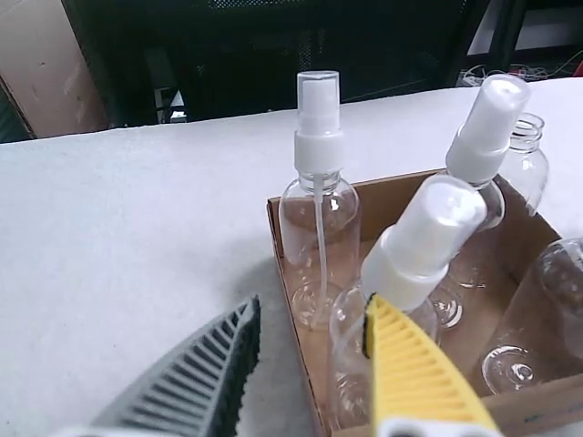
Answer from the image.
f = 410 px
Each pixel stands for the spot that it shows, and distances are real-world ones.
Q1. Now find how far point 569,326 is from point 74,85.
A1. 1421 millimeters

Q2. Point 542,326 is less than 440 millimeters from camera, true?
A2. yes

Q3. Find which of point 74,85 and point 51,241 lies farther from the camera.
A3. point 74,85

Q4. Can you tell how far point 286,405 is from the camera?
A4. 229 millimeters

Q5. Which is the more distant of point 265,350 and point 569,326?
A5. point 265,350

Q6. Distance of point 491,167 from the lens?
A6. 179 millimeters

